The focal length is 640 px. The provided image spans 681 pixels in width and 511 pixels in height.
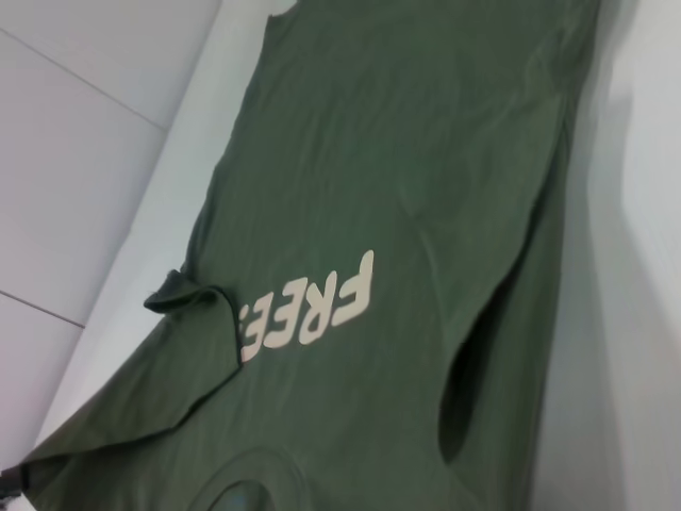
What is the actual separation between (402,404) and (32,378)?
2.609ft

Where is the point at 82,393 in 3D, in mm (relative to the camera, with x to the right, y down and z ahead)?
(-343, 176, 844)

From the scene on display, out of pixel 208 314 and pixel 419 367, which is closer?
pixel 419 367

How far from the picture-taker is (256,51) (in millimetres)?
913

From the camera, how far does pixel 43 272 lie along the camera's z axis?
99.4 centimetres

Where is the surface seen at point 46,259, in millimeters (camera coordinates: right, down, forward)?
(-462, 2, 1001)

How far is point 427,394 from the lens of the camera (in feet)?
1.049

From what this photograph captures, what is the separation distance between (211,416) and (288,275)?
0.122 metres

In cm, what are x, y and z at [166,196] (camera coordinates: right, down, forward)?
(-26.9, -9.1, 96.5)

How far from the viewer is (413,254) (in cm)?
37.8

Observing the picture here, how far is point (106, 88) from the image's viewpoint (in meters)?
1.127

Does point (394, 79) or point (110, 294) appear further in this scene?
point (110, 294)

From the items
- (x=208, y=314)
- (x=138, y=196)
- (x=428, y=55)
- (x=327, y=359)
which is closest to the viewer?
(x=327, y=359)

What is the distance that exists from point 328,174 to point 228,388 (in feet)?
0.609

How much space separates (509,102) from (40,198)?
85.7 centimetres

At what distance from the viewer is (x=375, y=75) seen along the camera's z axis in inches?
21.11

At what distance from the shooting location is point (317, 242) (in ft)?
1.578

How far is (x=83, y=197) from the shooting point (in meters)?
1.059

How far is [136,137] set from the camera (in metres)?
1.145

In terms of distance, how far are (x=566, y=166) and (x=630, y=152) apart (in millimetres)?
34

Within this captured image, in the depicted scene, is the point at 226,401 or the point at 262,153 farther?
the point at 262,153

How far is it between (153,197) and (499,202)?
0.791 meters

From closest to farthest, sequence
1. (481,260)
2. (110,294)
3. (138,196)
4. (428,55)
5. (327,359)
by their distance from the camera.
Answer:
(481,260), (327,359), (428,55), (110,294), (138,196)
